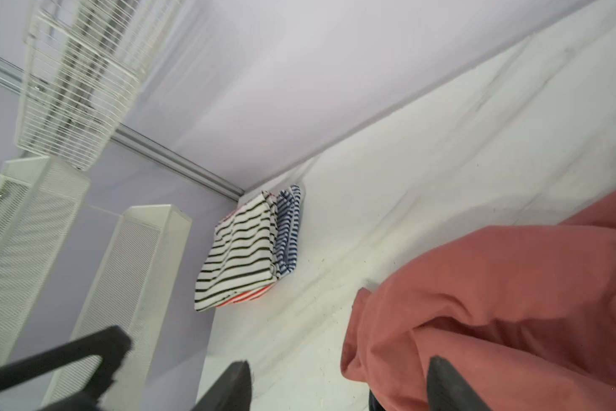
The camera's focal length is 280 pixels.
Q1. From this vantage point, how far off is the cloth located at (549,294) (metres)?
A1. Approx. 0.232 meters.

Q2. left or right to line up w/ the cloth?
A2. Right.

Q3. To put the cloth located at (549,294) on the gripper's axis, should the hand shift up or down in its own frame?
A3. Down.

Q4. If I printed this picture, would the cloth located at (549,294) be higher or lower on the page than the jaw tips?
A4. Higher.

